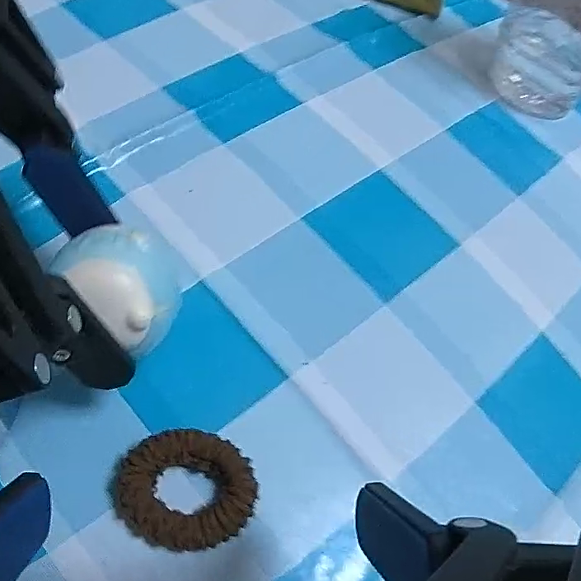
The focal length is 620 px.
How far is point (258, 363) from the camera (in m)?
0.237
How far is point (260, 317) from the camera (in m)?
0.246
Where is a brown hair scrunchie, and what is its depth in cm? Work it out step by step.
Position in the image: (199, 452)
Edge pixels: (115, 472), (253, 507)
Apparent size = sqrt((253 - 115)^2 + (507 - 472)^2) = 142 px
True size ≈ 4.9 cm
Distance = focal length * true size / apparent size = 620 * 4.9 / 142 = 21.4 cm
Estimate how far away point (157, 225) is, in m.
0.262
